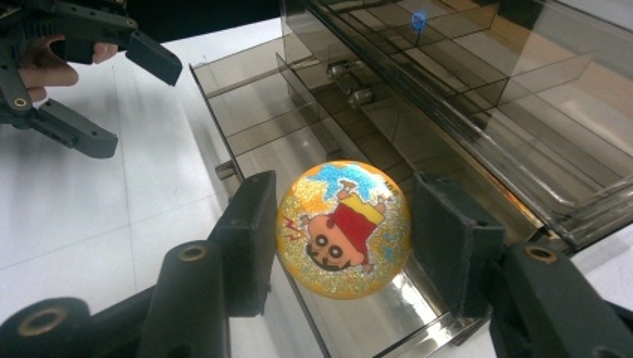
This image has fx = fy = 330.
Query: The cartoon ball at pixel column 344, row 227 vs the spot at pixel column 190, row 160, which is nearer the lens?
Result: The cartoon ball at pixel column 344, row 227.
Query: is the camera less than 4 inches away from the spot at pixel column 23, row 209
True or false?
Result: False.
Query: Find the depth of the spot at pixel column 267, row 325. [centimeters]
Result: 17.2 centimeters.
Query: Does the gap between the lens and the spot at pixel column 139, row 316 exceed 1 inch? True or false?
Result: True.
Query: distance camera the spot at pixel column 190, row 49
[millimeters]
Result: 368 millimeters.
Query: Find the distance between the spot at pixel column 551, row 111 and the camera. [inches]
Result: 6.9 inches.
